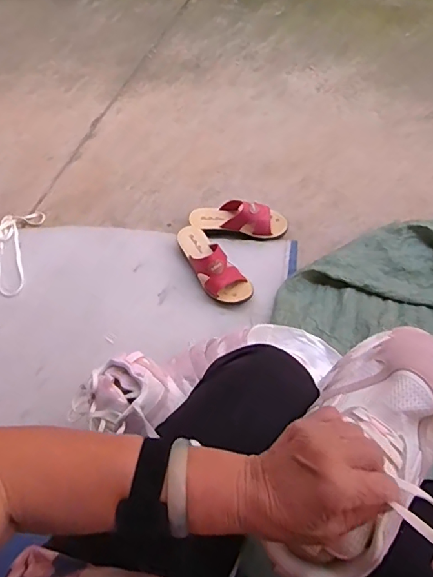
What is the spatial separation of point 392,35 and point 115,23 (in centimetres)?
97.3

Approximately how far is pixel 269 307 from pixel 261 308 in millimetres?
19

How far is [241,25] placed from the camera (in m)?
1.62

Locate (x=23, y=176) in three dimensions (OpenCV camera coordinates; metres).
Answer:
(-0.530, -0.309, 1.298)

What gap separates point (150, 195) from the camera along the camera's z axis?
1.23m

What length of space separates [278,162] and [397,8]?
896mm

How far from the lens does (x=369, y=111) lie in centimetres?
136.1

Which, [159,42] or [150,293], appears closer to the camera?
[150,293]

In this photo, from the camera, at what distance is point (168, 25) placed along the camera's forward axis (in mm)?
1647

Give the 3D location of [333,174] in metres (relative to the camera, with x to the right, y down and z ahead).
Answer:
(0.308, -0.300, 1.243)

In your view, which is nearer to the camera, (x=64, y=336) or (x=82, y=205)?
(x=64, y=336)

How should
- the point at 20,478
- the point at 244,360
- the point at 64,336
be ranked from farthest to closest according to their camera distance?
the point at 64,336, the point at 244,360, the point at 20,478

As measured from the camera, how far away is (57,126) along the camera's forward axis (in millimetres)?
1407

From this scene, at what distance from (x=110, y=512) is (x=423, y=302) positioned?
88.9 centimetres

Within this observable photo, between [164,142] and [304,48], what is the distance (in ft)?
2.02

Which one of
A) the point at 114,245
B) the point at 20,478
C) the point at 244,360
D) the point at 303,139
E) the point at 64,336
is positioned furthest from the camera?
the point at 303,139

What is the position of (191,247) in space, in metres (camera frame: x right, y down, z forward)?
(-0.058, -0.094, 1.091)

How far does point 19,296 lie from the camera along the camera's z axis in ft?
3.61

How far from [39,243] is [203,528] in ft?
3.22

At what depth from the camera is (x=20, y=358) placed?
3.391 ft

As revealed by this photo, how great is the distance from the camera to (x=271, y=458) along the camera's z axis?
1.183 ft

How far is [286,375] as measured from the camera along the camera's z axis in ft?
1.61

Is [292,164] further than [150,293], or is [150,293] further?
[292,164]
